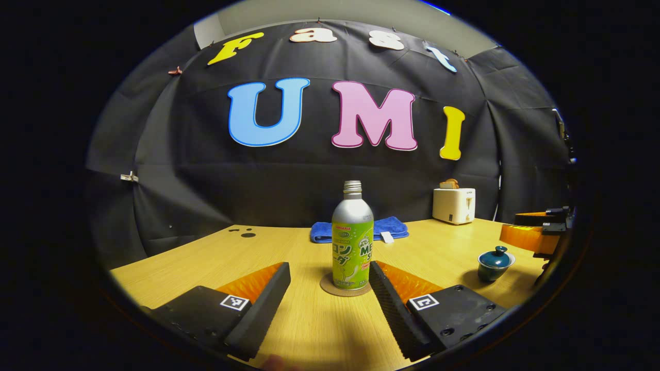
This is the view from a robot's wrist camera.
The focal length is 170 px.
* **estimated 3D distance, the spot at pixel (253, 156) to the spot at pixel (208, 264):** 402 millimetres.
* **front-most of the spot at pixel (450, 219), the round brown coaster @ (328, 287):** The round brown coaster @ (328, 287).
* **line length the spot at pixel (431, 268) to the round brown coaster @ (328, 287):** 209 millimetres.
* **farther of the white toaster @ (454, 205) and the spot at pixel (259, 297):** The white toaster @ (454, 205).
